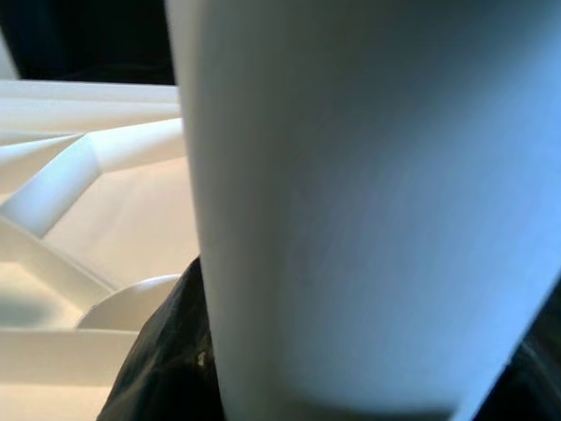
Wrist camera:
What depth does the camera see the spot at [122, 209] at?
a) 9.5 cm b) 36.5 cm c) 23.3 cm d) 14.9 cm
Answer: c
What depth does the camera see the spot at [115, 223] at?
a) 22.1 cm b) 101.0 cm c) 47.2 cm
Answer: a
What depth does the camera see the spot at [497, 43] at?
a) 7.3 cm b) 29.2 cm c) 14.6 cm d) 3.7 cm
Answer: d
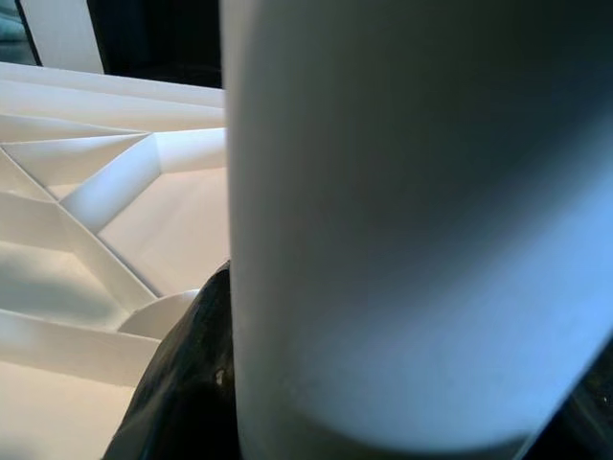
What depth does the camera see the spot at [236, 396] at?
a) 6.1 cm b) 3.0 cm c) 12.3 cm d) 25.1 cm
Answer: a
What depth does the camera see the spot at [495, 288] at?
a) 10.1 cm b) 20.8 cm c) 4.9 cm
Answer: c
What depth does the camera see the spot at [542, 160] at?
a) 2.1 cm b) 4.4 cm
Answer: b
